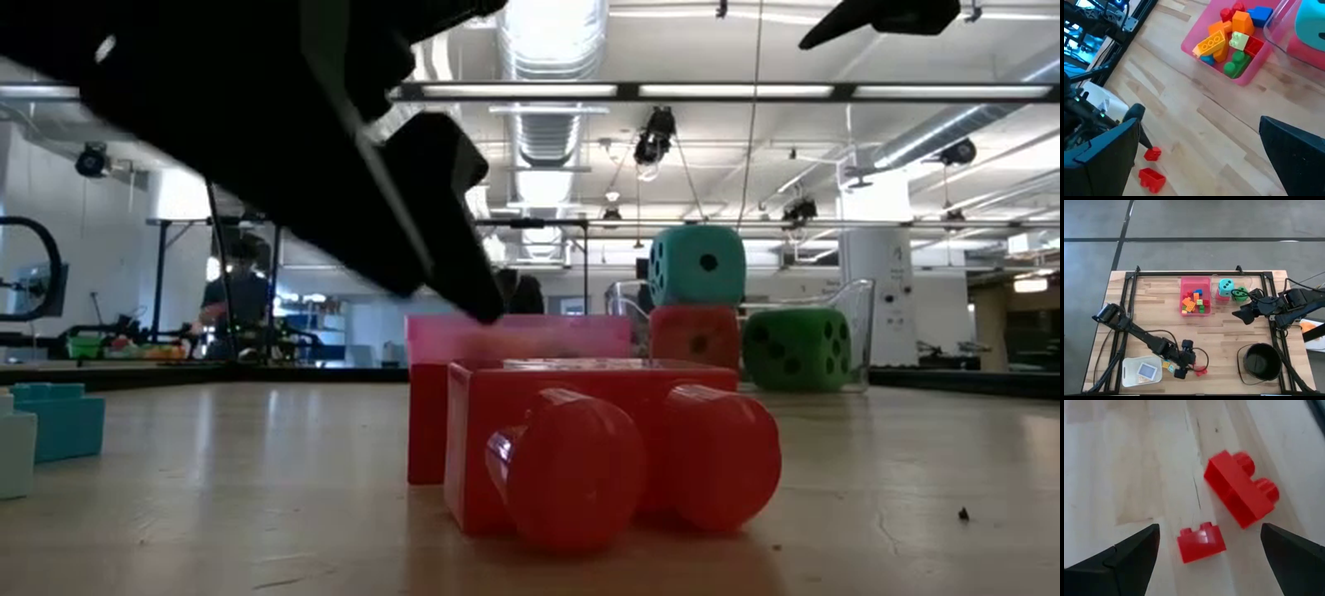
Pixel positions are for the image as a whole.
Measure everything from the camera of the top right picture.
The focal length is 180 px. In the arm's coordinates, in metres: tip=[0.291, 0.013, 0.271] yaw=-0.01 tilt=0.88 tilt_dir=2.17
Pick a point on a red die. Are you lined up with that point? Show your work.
Red die: at (1318, 54)
Where the gripper would land if it went straight down: (1279, 147)
Gap right in the picture: about 0.086 m
Gap up in the picture: about 0.131 m
Picture right, in the arm's axes = (cos(yaw), sin(yaw)) = (cos(-0.01), sin(-0.01)) = (1.000, -0.010)
Picture up, in the arm's axes = (-sin(yaw), cos(yaw)) = (0.010, 1.000)
Move = gap right * picture right + gap up * picture up = 0.086 * (1.000, -0.010) + 0.131 * (0.010, 1.000) = (0.087, 0.130) m
Goal = tip + move = (0.291, 0.013) + (0.087, 0.130) = (0.378, 0.143) m
Length of the move = sqrt(0.087^2 + 0.130^2) = 0.156 m
Lined up (within 0.02 m)? 0.156 >= 0.02, so no
